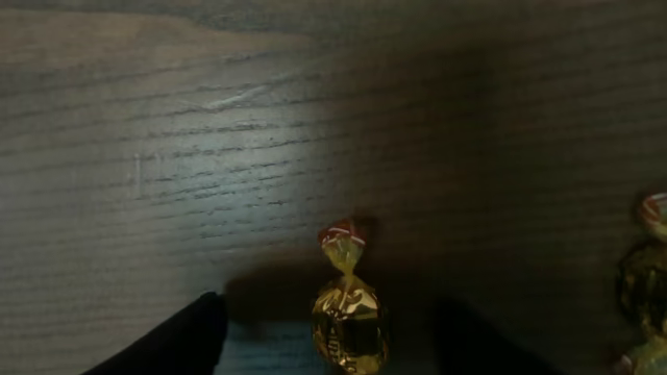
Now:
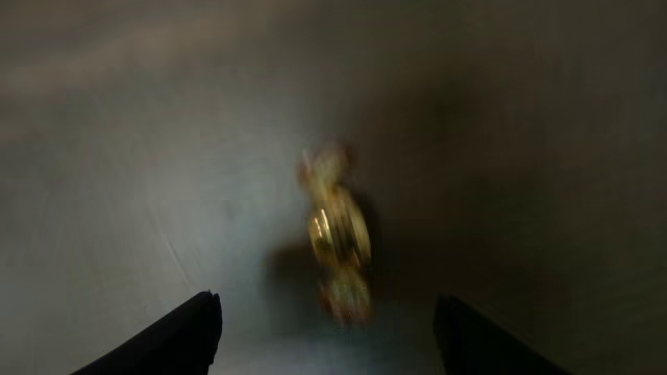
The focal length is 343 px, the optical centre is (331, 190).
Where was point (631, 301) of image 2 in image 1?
out of view
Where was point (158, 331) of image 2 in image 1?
on the gripper
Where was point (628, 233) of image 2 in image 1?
out of view
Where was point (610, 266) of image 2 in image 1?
out of view
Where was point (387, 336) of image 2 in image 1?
out of view
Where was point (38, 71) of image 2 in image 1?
out of view
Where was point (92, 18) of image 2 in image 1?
out of view
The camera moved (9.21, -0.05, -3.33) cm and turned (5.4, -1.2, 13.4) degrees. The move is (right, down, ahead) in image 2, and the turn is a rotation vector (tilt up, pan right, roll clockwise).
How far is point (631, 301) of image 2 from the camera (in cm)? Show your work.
Match in image 1: out of view, so can't triangulate
Depth ≈ 12.4 cm
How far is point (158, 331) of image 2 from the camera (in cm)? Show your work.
Match in image 1: it moves with the camera, so can't triangulate
Depth ≈ 7.2 cm
